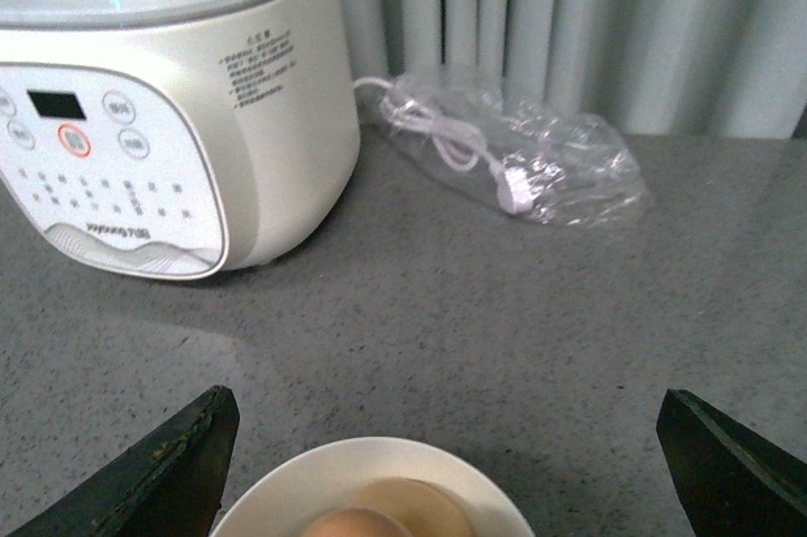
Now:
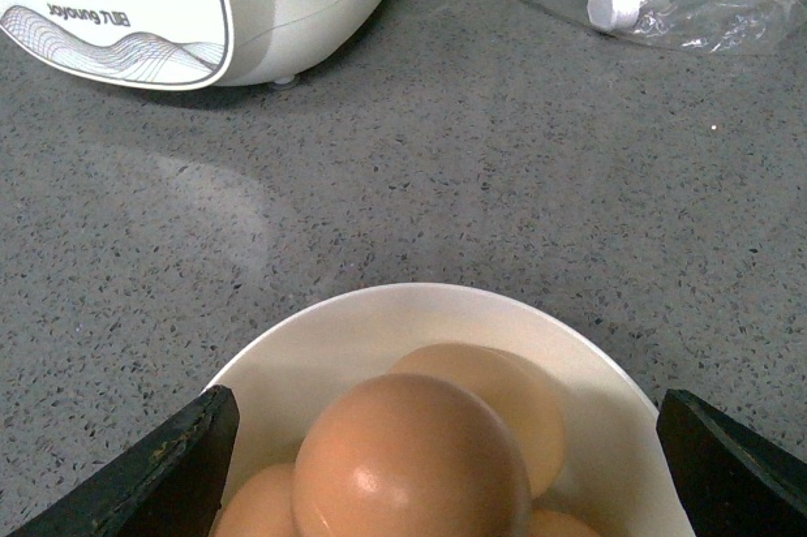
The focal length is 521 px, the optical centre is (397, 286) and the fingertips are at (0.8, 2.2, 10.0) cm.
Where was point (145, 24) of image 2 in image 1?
[162, 236]
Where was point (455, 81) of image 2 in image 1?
[398, 258]
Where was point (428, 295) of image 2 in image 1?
[377, 446]
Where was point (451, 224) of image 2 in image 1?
[397, 378]
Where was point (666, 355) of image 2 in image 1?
[557, 474]
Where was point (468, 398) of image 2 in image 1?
[393, 524]
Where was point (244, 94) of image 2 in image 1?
[232, 274]
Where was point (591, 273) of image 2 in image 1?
[502, 412]
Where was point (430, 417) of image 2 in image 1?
out of view
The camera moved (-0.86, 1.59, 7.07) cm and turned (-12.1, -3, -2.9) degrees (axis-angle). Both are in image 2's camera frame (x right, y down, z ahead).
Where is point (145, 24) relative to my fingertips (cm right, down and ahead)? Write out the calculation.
Same point in image 1: (162, 236)
Lens distortion: small
Without the rotation = (162, 236) rotated by (12.1, 3, 2.9) degrees = (190, 112)
Parallax in y = 112 - 24 = 88 px
Pixels from centre = 112 - 286 = -174 px
Depth = (focal length × move down - pixels from centre × move ahead) / parallax = (521 × 1.59 - (-174) × 7.07) / 88 = (828.39 - (-1230.18)) / 88 = 2058.57 / 88 = 23.4 cm
Right of the camera ≈ -11.5 cm
Down from the camera ≈ -12.0 cm
From the fingertips = (right, down, depth) - fingertips = (-11.5, -12.0, 23.4) - (0.8, 2.2, 10.0) = (-12.3, -14.2, 13.4) cm
Would the fingertips close on that exact spot? no
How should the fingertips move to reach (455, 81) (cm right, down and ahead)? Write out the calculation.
Same point in image 1: (398, 258)
Lens distortion: small
Without the rotation = (398, 258) rotated by (12.1, 3, 2.9) degrees = (430, 145)
Parallax in y = 145 - 81 = 64 px
Pixels from centre = 145 - 286 = -141 px
Depth = (focal length × move down - pixels from centre × move ahead) / parallax = (521 × 1.59 - (-141) × 7.07) / 64 = (828.39 - (-996.87)) / 64 = 1825.26 / 64 = 28.5 cm
Right of the camera = (x - centre x) × depth / focal length = (455 - 397) × 28.5 / 521 = 3.2 cm
Down from the camera = (y - centre y) × depth / focal length = (81 - 286) × 28.5 / 521 = -11.2 cm
From the fingertips = (right, down, depth) - fingertips = (3.2, -11.2, 28.5) - (0.8, 2.2, 10.0) = (2.4, -13.4, 18.5) cm
Would the fingertips close on that exact spot? no
